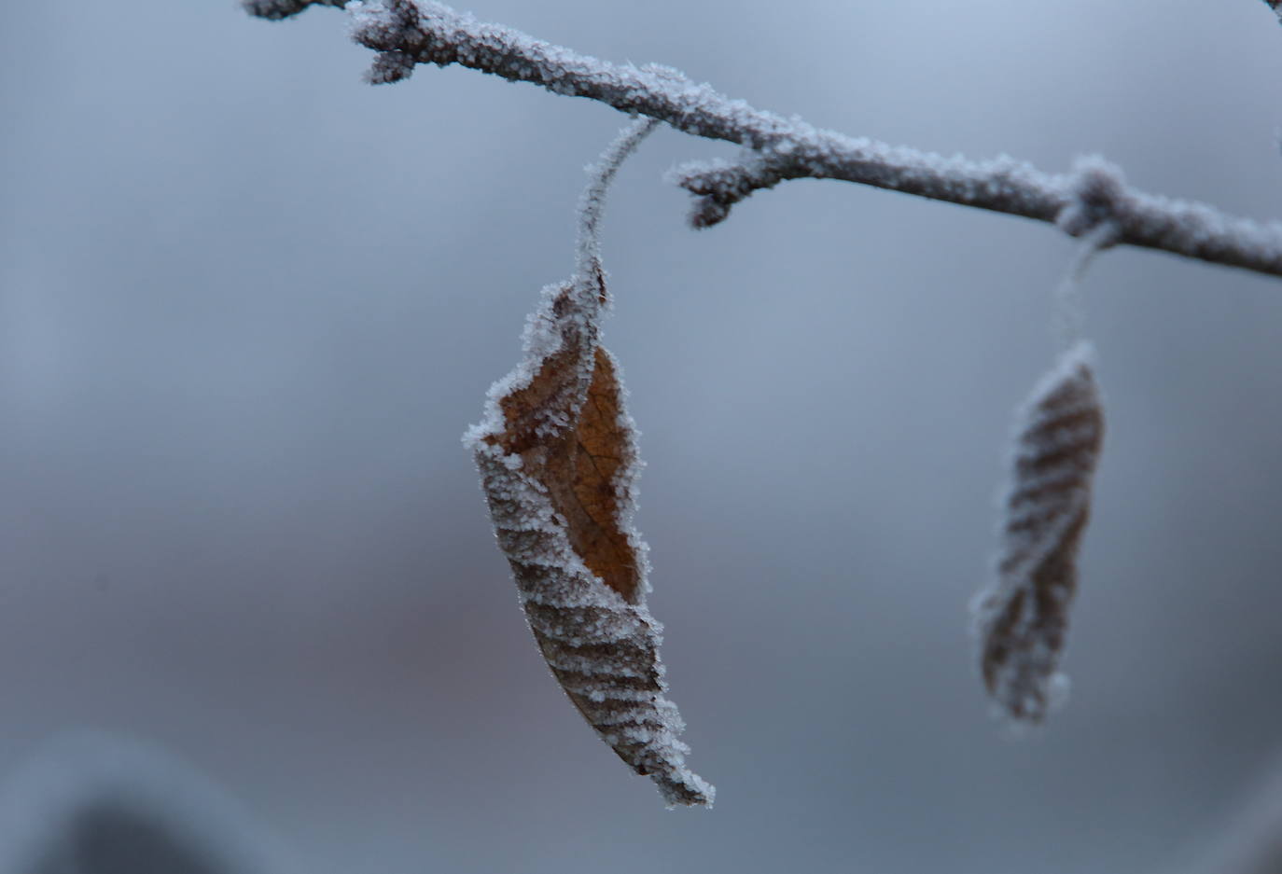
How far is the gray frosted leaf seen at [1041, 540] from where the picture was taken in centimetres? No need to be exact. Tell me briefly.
The camera is 13 centimeters from the gray frosted leaf seen at [1041, 540].
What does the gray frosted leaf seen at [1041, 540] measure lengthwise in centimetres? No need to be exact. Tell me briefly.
close to 4 centimeters
